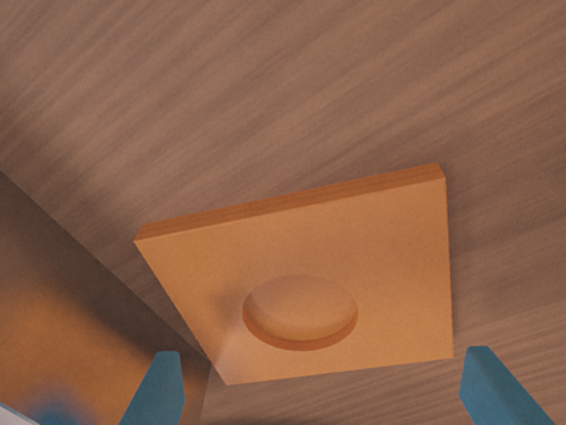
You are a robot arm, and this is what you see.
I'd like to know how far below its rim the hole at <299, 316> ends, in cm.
0.4
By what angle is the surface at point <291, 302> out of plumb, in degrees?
90
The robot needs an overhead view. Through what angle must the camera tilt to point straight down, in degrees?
36
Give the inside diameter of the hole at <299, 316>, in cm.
3.6
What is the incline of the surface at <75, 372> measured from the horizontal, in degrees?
90
